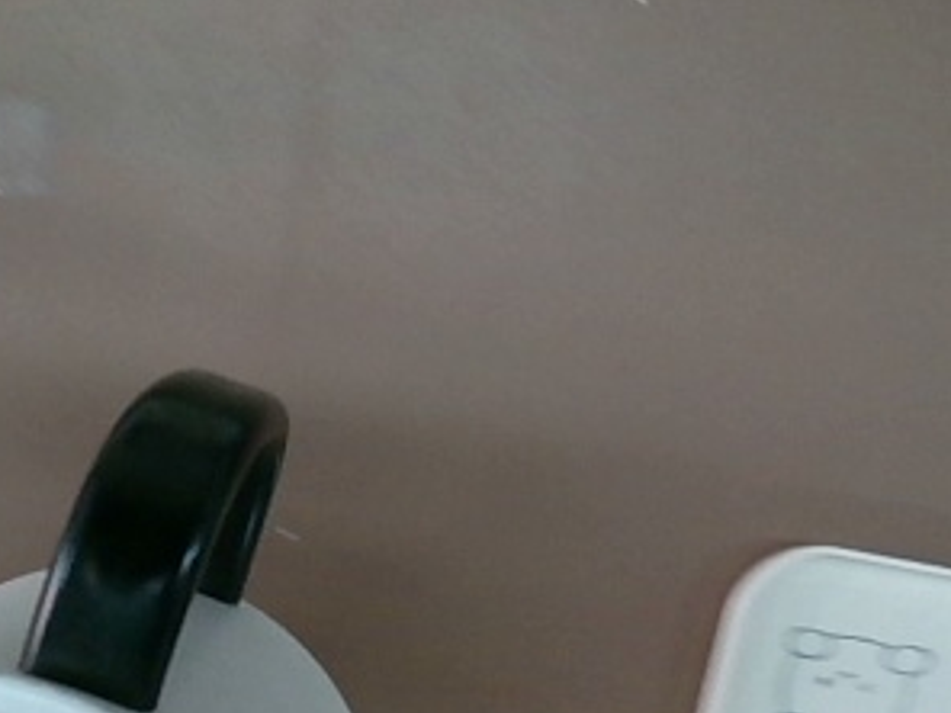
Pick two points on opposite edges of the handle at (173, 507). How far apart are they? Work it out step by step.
True span ≈ 3.9 cm
Edge pixels: (103, 694), (221, 381)
Apparent span = √((221 − 103)² + (694 − 381)²) = 335 px
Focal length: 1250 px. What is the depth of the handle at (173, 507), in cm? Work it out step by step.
Distance = focal length × true span / apparent span = 1250 × 3.9 / 335 = 14.6 cm
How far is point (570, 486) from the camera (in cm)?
46.1
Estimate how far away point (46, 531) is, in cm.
44.7
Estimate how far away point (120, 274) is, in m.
0.430
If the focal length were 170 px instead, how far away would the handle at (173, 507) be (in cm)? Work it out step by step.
Distance = focal length × true span / apparent span = 170 × 3.9 / 335 = 2.0 cm
